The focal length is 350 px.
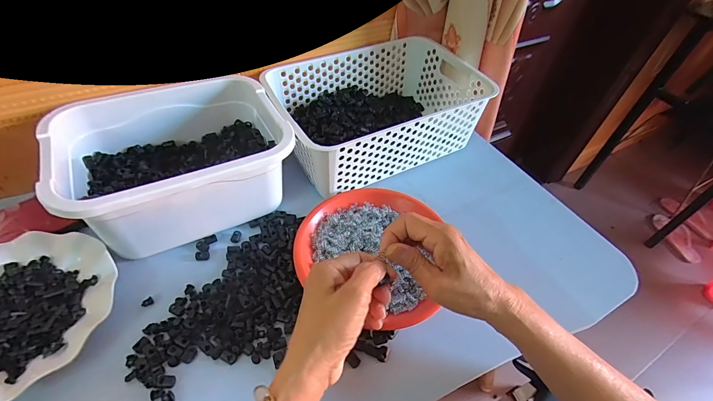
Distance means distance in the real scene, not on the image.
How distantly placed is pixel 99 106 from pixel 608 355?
185.0 cm

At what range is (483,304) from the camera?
0.297 m

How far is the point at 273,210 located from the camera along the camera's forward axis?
18.57 inches

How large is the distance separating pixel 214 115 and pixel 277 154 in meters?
0.169

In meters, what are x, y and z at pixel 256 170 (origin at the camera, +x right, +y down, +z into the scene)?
(-0.114, -0.034, 0.393)

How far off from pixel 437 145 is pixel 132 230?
414mm

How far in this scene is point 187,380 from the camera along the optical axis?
0.334m

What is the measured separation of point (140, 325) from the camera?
1.177ft

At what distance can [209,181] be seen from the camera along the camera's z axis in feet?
1.188

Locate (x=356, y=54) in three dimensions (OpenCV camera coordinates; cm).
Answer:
(0.0, -23.8, 56.3)

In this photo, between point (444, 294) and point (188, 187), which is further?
point (188, 187)

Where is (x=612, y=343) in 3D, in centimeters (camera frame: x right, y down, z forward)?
(104.3, 58.2, 141.1)

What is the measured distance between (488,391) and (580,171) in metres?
0.961

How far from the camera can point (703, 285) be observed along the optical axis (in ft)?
3.777

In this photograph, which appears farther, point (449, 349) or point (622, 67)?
point (622, 67)

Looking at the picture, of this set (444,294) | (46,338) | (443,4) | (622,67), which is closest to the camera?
(444,294)

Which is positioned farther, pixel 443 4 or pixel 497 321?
pixel 443 4

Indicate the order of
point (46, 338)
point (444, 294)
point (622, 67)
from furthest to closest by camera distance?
point (622, 67)
point (46, 338)
point (444, 294)

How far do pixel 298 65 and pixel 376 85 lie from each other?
0.497 feet

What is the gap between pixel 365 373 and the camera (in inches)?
13.97

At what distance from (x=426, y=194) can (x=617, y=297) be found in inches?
10.56

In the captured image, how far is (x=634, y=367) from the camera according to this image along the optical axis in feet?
4.501

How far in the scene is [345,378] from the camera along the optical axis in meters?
0.350
